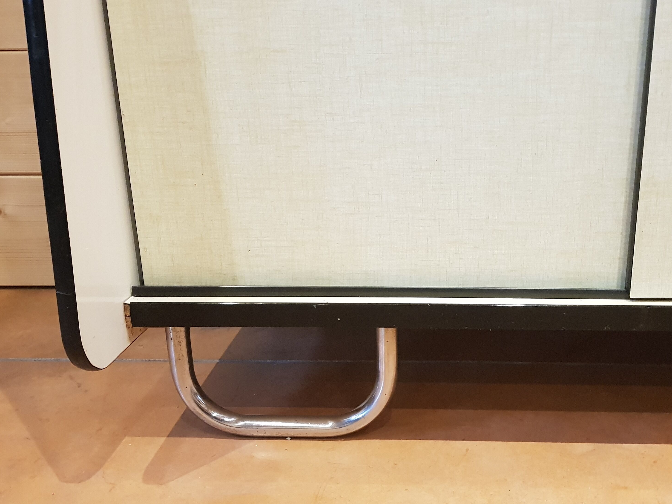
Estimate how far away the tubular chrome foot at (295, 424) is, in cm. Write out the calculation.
Endpoints: (174, 381), (396, 381)
Actual span ~ 24.6 cm
Apparent span = 396 - 174 = 222 px
Focal length ~ 700 px
Depth = focal length * actual span / apparent span = 700 * 24.6 / 222 = 77.6 cm
